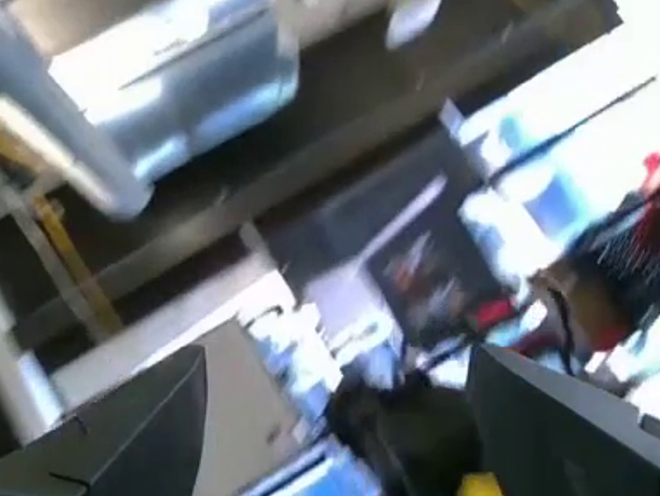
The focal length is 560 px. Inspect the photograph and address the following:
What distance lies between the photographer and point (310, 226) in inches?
143.12

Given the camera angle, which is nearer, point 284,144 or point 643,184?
point 643,184

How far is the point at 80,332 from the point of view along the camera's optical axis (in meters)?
3.504

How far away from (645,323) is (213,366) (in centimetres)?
217.5

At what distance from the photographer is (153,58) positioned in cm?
258.0

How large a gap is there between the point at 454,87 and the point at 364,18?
0.789m

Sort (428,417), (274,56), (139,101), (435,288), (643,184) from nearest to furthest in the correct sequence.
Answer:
1. (428,417)
2. (435,288)
3. (643,184)
4. (139,101)
5. (274,56)

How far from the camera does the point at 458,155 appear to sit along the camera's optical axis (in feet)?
12.183

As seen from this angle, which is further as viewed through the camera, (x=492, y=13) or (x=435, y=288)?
(x=492, y=13)

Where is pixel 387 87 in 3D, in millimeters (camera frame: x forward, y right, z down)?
(3766, 368, -1051)

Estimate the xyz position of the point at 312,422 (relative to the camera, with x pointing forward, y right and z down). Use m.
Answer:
(3.186, -0.103, 1.002)

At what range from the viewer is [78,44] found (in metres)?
2.292

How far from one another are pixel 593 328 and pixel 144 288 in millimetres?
2599

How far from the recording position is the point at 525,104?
3689 millimetres

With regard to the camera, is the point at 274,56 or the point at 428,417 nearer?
the point at 428,417

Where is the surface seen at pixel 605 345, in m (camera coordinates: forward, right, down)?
(2.273, 1.088, 0.391)

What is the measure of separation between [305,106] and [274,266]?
1074 millimetres

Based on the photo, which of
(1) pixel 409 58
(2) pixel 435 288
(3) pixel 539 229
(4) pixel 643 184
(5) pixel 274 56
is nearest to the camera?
(2) pixel 435 288

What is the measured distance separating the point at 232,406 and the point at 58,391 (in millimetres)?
1188

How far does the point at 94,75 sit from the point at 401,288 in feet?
6.068

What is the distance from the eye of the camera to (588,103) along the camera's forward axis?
367.5cm

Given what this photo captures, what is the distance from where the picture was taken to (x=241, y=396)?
10.426ft

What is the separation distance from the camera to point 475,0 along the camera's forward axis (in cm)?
390.3
